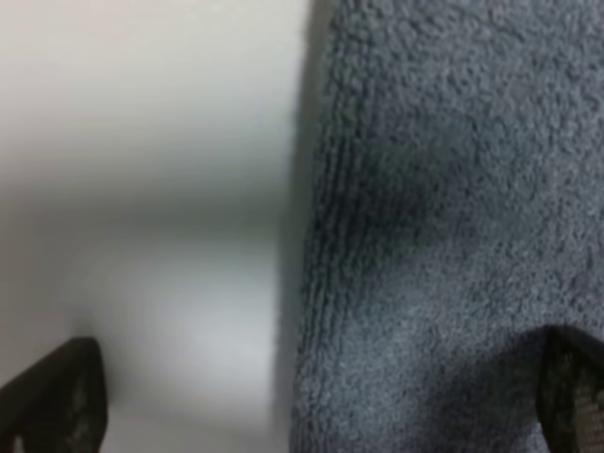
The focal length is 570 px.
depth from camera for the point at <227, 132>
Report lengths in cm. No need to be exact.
9

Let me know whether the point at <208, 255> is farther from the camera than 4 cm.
Yes

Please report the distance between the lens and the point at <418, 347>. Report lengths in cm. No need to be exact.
11

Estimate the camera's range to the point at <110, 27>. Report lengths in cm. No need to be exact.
9

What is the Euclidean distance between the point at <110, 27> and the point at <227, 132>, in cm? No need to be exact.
2

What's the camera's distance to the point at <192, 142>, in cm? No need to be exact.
9

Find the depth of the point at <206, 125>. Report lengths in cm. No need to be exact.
9

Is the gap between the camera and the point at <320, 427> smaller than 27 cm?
Yes

